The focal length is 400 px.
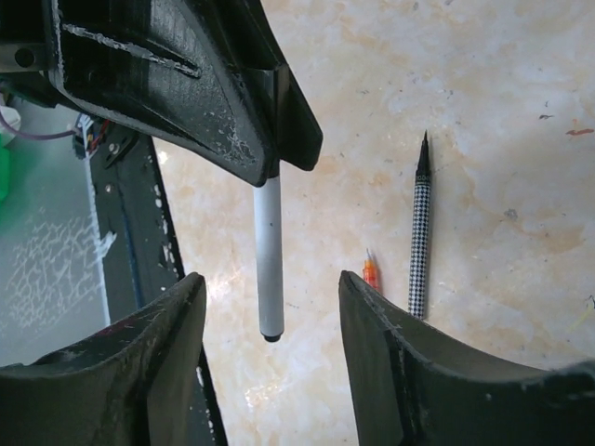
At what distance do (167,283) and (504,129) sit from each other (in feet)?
1.044

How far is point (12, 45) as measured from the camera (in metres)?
0.121

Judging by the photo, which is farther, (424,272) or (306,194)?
(306,194)

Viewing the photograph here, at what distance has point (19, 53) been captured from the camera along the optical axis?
0.123m

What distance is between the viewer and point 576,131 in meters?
0.219

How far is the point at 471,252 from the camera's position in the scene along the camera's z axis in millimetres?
239

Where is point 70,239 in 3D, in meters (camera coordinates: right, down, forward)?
(-0.306, 0.022, 0.527)

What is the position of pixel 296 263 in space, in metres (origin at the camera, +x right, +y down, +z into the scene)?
(-0.001, 0.031, 0.312)

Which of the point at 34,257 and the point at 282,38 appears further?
the point at 34,257

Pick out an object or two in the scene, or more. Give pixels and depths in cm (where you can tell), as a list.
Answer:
- white pen (267, 251)
- checkered pen (420, 246): 24.9 cm

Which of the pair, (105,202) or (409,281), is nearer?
(409,281)

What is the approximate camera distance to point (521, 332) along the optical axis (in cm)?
21.7

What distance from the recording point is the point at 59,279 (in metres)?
0.525

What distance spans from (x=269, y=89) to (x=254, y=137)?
0.051ft

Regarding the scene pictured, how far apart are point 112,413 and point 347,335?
0.086 metres

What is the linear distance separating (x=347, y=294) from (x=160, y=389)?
0.221 feet

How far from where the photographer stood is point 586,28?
226 millimetres

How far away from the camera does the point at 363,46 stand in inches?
12.27
